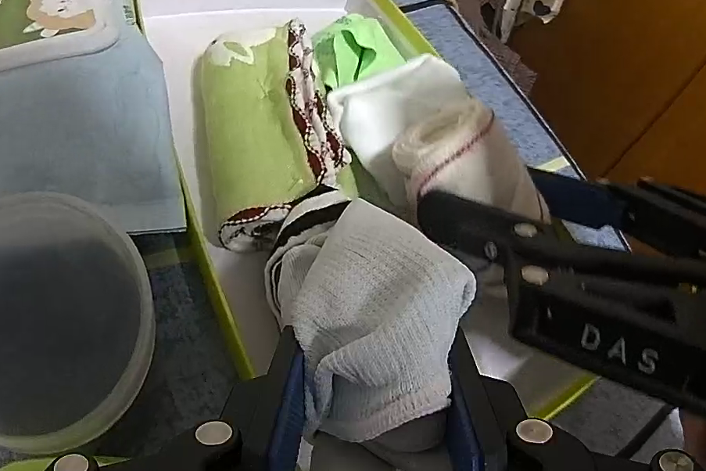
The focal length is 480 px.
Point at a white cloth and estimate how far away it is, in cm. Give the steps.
Pixel: (377, 108)
Endpoints: (357, 156), (459, 76)
Span in the image = √((459 − 357)² + (156 − 76)²) = 130 px
Actual span ≈ 5.4 cm
Distance from the camera = focal length × actual span ÷ span in the image = 480 × 5.4 ÷ 130 = 19.9 cm
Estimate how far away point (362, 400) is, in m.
0.097
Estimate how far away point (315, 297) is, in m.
0.113
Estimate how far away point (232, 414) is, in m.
0.085
